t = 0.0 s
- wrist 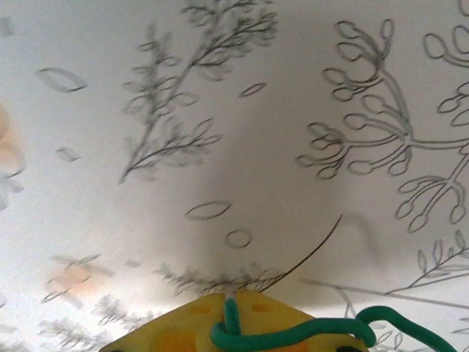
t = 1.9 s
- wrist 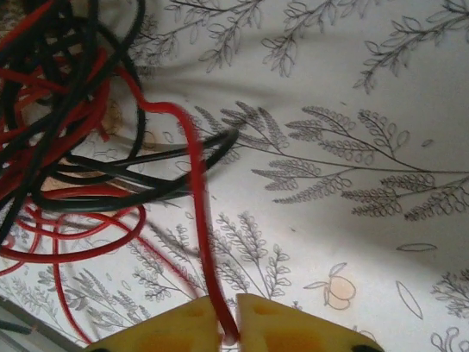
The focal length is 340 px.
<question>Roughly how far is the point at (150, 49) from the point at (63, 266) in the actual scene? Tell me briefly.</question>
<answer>Around 14.5 centimeters, point to point.</answer>
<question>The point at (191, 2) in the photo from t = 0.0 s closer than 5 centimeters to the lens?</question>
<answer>Nope.</answer>
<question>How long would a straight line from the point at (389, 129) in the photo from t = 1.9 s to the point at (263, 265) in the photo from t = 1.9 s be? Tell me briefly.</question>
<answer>6.9 centimeters</answer>
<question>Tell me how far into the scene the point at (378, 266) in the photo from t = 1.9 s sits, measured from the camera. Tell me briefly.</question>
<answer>It's roughly 11.4 centimeters from the lens.</answer>
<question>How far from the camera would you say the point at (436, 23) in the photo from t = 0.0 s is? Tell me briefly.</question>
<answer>Looks like 6.7 centimeters.</answer>
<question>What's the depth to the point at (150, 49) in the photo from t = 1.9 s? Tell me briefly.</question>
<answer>I'd say 14.0 centimeters.</answer>
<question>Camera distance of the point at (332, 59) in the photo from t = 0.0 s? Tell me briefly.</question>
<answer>It's roughly 7.1 centimeters from the lens.</answer>
